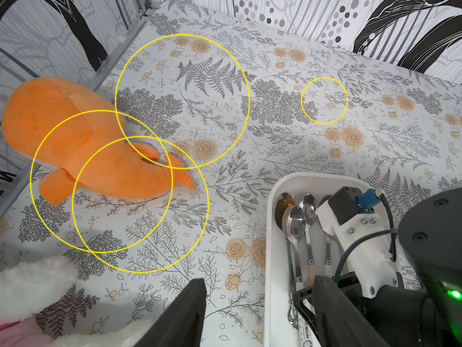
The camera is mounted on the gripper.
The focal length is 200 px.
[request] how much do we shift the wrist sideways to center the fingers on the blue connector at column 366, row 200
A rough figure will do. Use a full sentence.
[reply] The off-center distance of the blue connector at column 366, row 200 from the gripper centerline is 111 mm to the right.
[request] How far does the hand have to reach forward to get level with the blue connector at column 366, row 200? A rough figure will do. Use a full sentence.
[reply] To be level with the blue connector at column 366, row 200, the gripper must still advance 104 mm.
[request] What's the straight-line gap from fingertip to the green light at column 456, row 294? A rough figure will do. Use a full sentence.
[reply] From the end effector fingertips to the green light at column 456, row 294 it is 93 mm.
